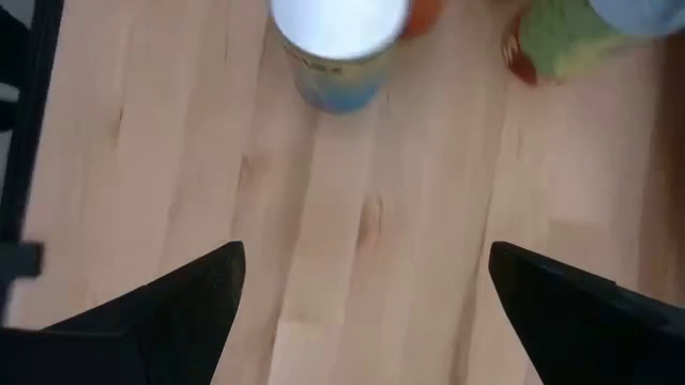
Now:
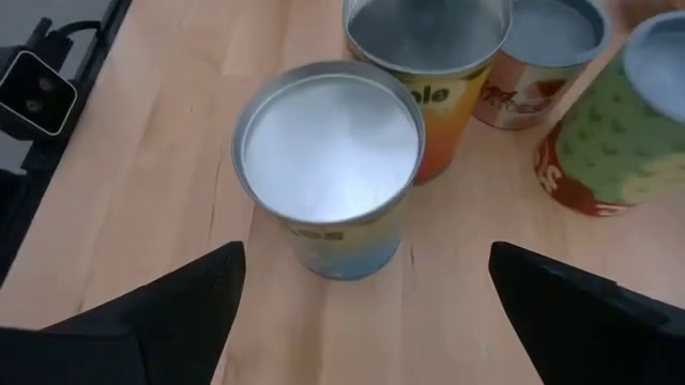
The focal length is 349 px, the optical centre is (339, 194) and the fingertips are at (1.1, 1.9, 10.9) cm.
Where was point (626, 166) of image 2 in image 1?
[561, 47]
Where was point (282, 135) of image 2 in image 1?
out of view
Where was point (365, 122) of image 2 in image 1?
out of view
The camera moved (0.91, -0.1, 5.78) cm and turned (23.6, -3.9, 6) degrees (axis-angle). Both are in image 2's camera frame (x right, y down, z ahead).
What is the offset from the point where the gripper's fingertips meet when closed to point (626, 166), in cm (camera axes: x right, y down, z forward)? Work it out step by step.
In image 1: (561, 47)
Lens distortion: small
With the camera's turn undone = (561, 47) rotated by (-23.6, 3.9, -6) degrees = (564, 174)
Shift in x = 564 - 626 = -62 px
Pixels from centre = 564 - 339 = 225 px
Depth = (focal length * move right - pixels from centre * move ahead) / shift = (349 * 0.91 - 225 * 5.78) / (-62) = (317.59 - 1300.5) / (-62) = -982.91 / (-62) = 15.9 cm
Right of the camera: about 13.3 cm
Down from the camera: about -1.3 cm
Offset = (right, down, depth) - fingertips = (13.3, -1.3, 15.9) - (1.1, 1.9, 10.9) = (12.2, -3.2, 5.0) cm
If I closed now, would that point be between the fingertips? no
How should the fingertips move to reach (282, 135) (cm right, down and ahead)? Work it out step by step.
In image 1: out of view, so can't triangulate
Depth by eye: about 12.8 cm
Right of the camera = (x - centre x) * depth / focal length = (282 - 339) * 12.8 / 349 = -2.1 cm
Down from the camera = (y - centre y) * depth / focal length = (135 - 194) * 12.8 / 349 = -2.2 cm
Offset = (right, down, depth) - fingertips = (-2.1, -2.2, 12.8) - (1.1, 1.9, 10.9) = (-3.2, -4.1, 1.9) cm
If I closed now, would that point be between the fingertips? no
